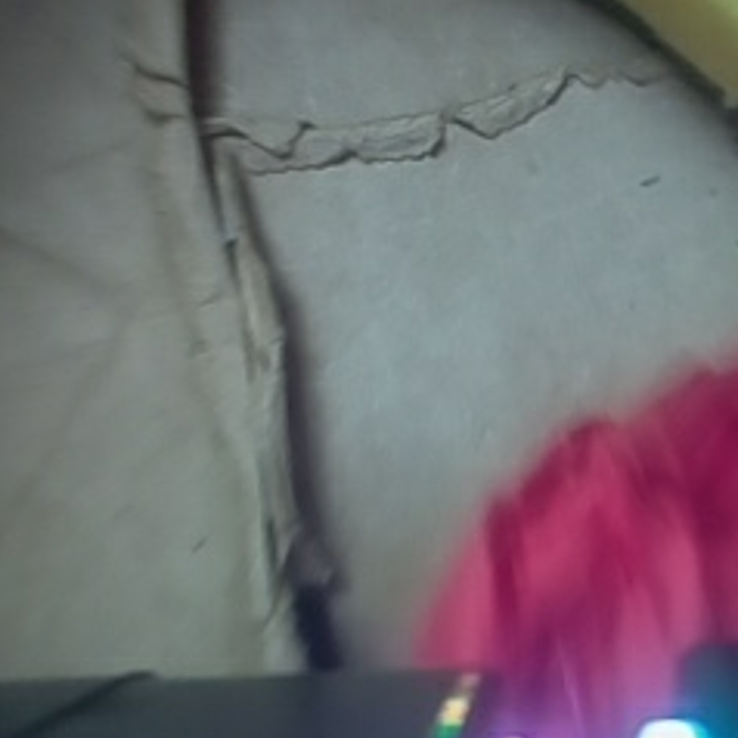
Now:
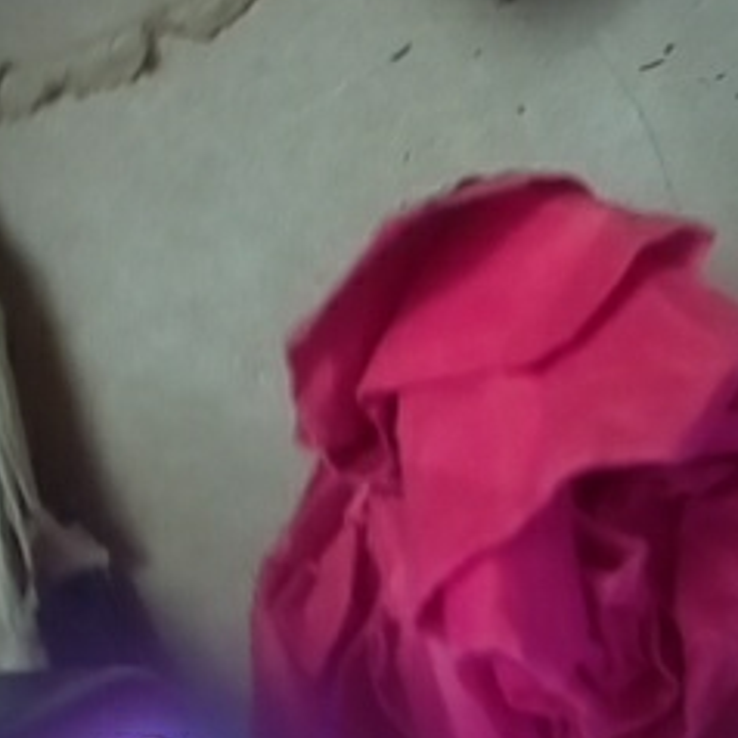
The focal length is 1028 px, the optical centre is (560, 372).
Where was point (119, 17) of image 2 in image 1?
[417, 103]
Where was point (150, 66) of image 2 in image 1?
[436, 150]
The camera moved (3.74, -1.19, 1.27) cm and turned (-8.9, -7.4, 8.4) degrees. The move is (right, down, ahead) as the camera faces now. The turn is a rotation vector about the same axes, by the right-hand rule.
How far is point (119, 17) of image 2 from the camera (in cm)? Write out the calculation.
In image 1: (417, 103)
Lens distortion: too large to triangulate
Estimated depth ≈ 10.2 cm
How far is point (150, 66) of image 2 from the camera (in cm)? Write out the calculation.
In image 1: (436, 150)
Lens distortion: too large to triangulate
Estimated depth ≈ 10.2 cm
